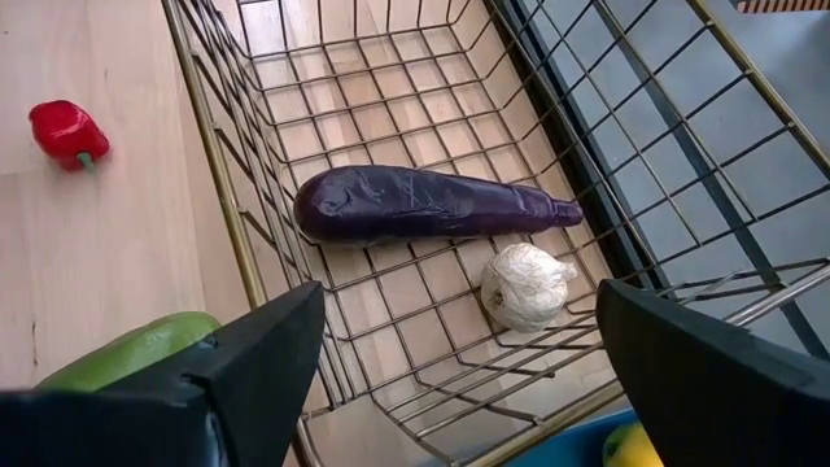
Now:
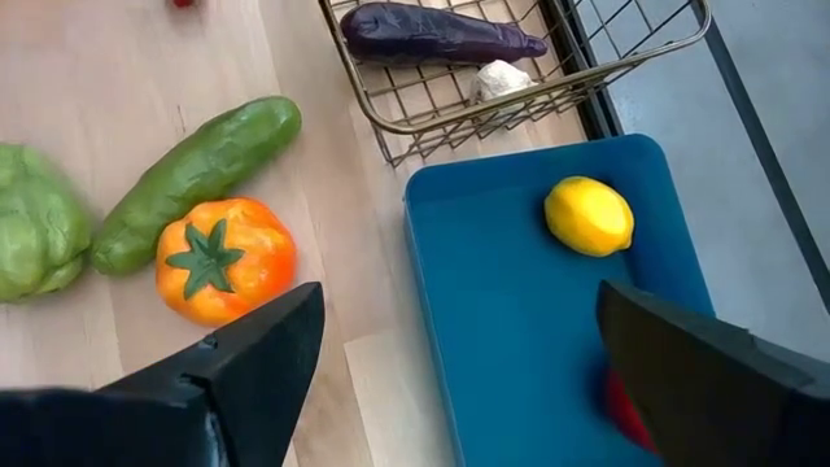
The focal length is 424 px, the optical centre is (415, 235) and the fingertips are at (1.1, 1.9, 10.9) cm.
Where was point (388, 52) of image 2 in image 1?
[367, 234]
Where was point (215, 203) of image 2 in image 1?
out of view
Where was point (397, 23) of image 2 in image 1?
[378, 198]
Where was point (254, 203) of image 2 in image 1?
out of view
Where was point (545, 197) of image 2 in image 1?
[605, 454]
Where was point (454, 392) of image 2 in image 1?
out of view
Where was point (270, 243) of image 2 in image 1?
out of view
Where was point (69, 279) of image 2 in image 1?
out of view
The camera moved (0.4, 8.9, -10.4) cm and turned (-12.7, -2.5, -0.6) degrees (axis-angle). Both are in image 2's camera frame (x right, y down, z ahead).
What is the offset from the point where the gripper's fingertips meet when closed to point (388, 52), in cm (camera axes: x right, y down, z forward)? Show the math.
Same point in image 1: (367, 234)
Lens distortion: small
With the camera's turn undone = (367, 234) rotated by (12.7, 2.5, 0.6) degrees = (385, 138)
Parallax in y = 138 - 52 = 86 px
Pixels from centre = 138 - 235 = -97 px
Depth = (focal length * move down - pixels from centre * move ahead) / parallax = (424 * 8.9 - (-97) * (-10.4)) / 86 = (3773.6 - 1008.8) / 86 = 2764.8 / 86 = 32.1 cm
Right of the camera = (x - centre x) * depth / focal length = (388 - 415) * 32.1 / 424 = -2.0 cm
Down from the camera = (y - centre y) * depth / focal length = (52 - 235) * 32.1 / 424 = -13.9 cm
Offset = (right, down, depth) - fingertips = (-2.0, -13.9, 32.1) - (1.1, 1.9, 10.9) = (-3.1, -15.8, 21.2) cm
Would closing now pinch that exact spot? no
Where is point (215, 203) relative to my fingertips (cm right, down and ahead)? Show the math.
Same point in image 1: out of view, so can't triangulate
Depth by eye: about 25.4 cm
Right of the camera = (x - centre x) * depth / focal length = (215 - 415) * 25.4 / 424 = -12.0 cm
Down from the camera = (y - centre y) * depth / focal length = (203 - 235) * 25.4 / 424 = -1.9 cm
Offset = (right, down, depth) - fingertips = (-12.0, -1.9, 25.4) - (1.1, 1.9, 10.9) = (-13.1, -3.8, 14.5) cm
Would closing now pinch that exact spot? no
